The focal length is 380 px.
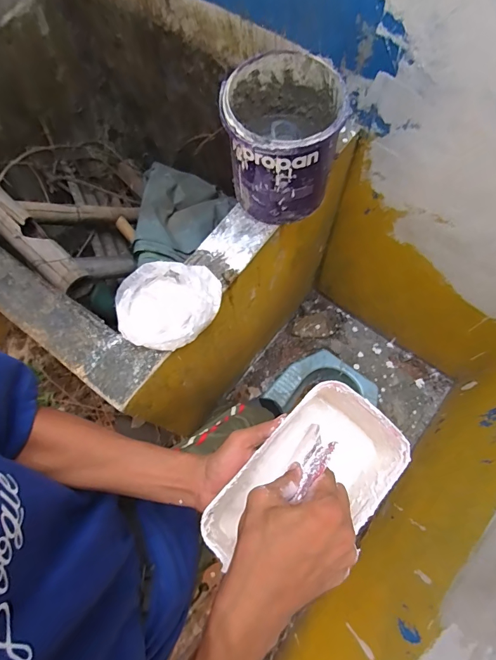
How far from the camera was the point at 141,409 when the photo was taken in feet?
2.216

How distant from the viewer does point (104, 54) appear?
1173 millimetres

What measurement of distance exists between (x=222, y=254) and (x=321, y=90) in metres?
0.309

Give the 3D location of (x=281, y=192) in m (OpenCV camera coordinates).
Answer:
(0.059, -0.225, 0.652)

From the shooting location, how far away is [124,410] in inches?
24.45

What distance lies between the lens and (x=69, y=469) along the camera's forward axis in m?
0.381

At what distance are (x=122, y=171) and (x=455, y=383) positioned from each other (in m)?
1.414

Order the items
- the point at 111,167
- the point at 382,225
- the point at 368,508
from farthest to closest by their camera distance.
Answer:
the point at 111,167
the point at 382,225
the point at 368,508

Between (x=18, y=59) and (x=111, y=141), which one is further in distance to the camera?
(x=111, y=141)

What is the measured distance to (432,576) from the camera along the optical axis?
0.683 metres

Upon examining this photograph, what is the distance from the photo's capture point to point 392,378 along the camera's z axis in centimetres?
136.4

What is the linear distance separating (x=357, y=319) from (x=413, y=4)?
0.973m

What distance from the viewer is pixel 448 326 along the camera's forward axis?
1116 millimetres

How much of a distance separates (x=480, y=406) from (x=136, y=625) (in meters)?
1.007

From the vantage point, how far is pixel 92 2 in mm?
1051

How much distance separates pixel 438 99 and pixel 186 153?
2.721 feet

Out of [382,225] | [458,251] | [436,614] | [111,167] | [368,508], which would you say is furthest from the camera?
[111,167]

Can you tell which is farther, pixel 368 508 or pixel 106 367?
pixel 106 367

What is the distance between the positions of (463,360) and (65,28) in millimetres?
1468

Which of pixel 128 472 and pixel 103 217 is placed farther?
pixel 103 217

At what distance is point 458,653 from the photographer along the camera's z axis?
50.0cm

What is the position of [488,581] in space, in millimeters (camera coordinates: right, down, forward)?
(378, 399, 549)

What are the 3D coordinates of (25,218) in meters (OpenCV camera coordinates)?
(-0.490, -0.241, 0.878)
